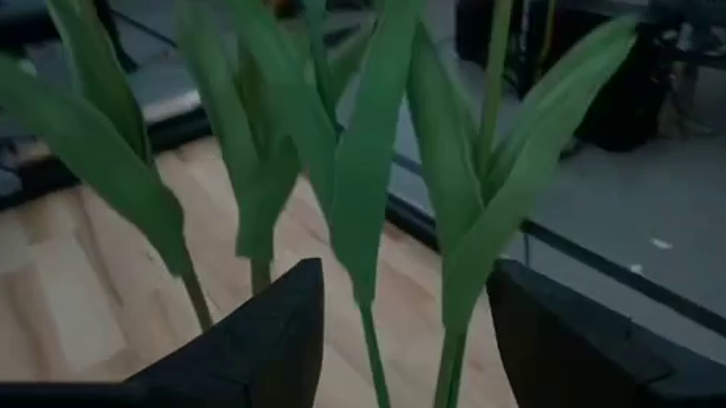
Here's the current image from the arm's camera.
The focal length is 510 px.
Tell me the distance from the viewpoint to the spot at pixel column 44, row 363. Round it.
Answer:
0.38 metres
distance from camera to the spot at pixel column 679, row 152? Round it.
Answer:
2.10 metres
For this image, determine the depth of the spot at pixel column 348, row 153. Round it.
Answer:
0.15 metres
Find the depth of the spot at pixel column 154, row 221. Round it.
Answer:
0.17 metres
What is the distance between the camera and the spot at pixel column 91, row 124? Round it.
Answer:
0.14 metres
Compute the depth of the spot at pixel column 664, row 249 in camera coordinates. Round it.
Answer:
1.63 metres
Guess how far the spot at pixel column 711, row 243 is from the lens. Round it.
Answer:
1.64 metres
